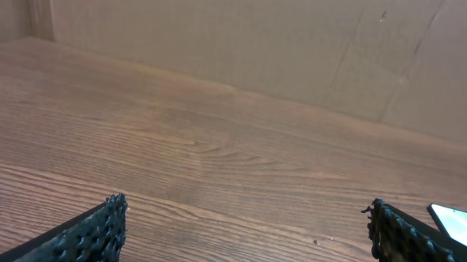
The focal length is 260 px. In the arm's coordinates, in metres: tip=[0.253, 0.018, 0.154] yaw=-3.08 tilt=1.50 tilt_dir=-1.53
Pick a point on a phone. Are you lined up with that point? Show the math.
Phone: pixel (464, 223)
Going straight down, the gripper lands: below the picture
Offset right in the picture ≈ 0.345 m
Offset up in the picture ≈ 0.173 m
Picture right, in the arm's axes = (cos(yaw), sin(yaw)) = (cos(-3.08), sin(-3.08)) = (-0.998, -0.062)
Picture up, in the arm's axes = (-sin(yaw), cos(yaw)) = (0.062, -0.998)
Move = offset right × picture right + offset up × picture up = 0.345 × (-0.998, -0.062) + 0.173 × (0.062, -0.998) = (-0.334, -0.194) m
New position = tip + move = (0.253, 0.018) + (-0.334, -0.194) = (-0.081, -0.176) m
Distance to move = √((-0.334)² + (-0.194)²) = 0.386 m
Lined up (within 0.02 m)? 0.386 ≥ 0.02, so no
